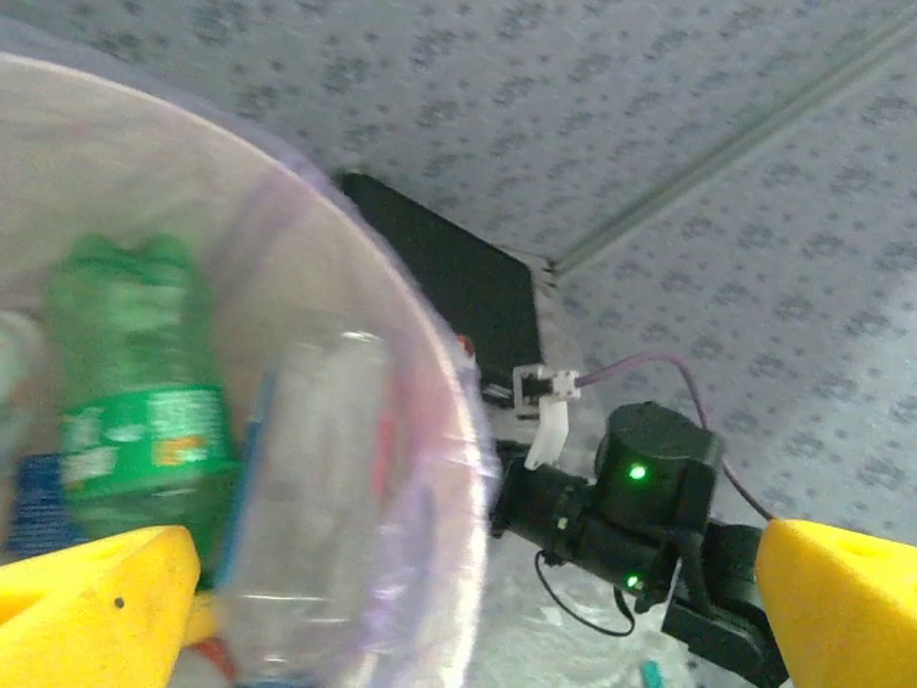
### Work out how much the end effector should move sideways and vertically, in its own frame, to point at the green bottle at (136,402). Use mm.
123 mm to the left, then 35 mm down

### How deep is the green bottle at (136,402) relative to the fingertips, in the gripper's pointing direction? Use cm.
10.5 cm

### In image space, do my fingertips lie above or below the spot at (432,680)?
above

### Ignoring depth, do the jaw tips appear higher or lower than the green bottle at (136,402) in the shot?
lower

